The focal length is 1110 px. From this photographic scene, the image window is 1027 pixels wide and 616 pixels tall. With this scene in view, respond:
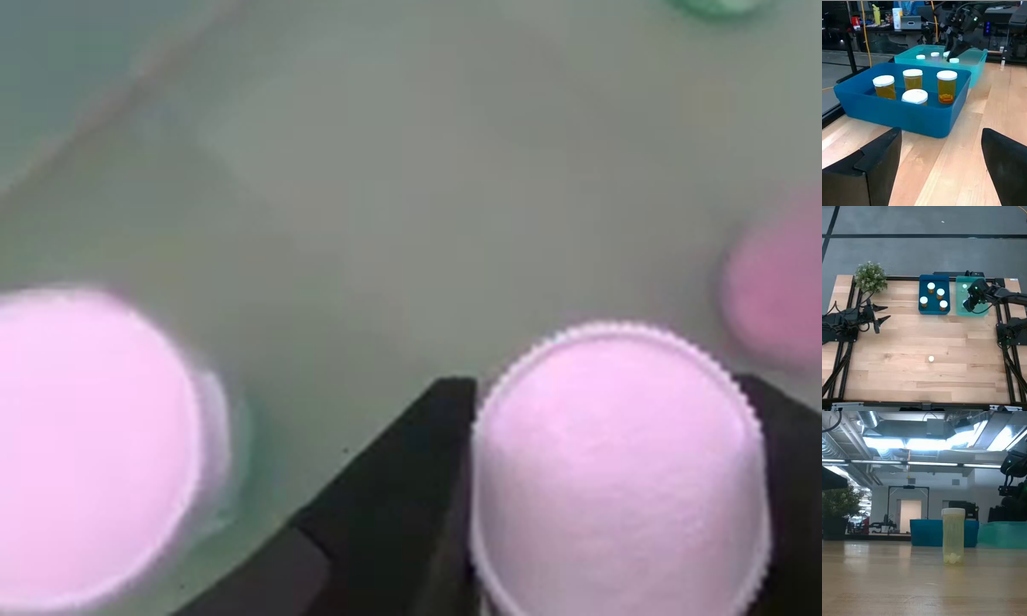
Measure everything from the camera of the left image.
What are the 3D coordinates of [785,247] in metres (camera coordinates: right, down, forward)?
(0.046, -0.007, 0.131)

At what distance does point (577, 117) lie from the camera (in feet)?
0.50

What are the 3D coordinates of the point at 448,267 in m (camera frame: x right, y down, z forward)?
(0.006, -0.006, 0.151)

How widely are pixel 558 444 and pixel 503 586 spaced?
0.037 ft

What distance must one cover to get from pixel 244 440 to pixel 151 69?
0.172ft

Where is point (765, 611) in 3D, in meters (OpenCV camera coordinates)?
(0.030, 0.026, 0.092)

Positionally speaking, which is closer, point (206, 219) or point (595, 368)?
point (595, 368)

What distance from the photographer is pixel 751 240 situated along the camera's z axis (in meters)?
0.15

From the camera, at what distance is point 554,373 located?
0.08 metres

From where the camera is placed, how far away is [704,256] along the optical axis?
5.93 inches

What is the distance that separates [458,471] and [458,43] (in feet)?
0.28

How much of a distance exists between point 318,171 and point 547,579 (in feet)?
0.28

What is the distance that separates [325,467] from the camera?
0.15m

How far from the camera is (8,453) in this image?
0.09m

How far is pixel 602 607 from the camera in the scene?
0.08m

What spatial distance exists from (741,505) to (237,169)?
9.2 centimetres

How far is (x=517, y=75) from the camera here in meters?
0.15

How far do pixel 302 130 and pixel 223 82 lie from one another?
1.3 cm

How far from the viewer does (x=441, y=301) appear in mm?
150

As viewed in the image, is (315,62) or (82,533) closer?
(82,533)
